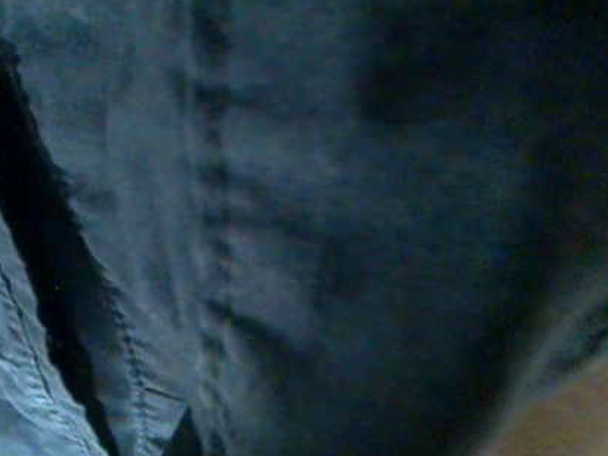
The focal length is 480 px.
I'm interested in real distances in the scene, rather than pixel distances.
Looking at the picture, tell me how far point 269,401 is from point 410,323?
29mm

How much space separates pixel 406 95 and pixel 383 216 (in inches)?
0.75

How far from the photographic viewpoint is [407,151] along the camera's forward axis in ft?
0.253

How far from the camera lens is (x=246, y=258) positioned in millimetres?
92

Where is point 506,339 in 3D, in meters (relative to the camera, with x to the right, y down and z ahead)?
(0.031, 0.017, 0.079)

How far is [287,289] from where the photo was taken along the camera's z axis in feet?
0.289

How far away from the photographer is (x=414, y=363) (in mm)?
83

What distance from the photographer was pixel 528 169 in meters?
0.072

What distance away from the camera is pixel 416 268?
80mm

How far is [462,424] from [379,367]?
0.055ft

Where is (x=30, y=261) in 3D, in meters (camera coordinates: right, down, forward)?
(-0.081, 0.010, 0.132)

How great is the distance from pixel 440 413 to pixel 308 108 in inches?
2.22

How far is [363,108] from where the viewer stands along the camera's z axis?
7.8 cm

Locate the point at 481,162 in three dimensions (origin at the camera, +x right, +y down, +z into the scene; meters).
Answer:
(0.025, -0.010, 0.074)

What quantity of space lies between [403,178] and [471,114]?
13 millimetres

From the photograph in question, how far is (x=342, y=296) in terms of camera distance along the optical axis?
85 mm

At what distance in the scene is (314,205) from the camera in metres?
0.084

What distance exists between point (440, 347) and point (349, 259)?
0.020 meters
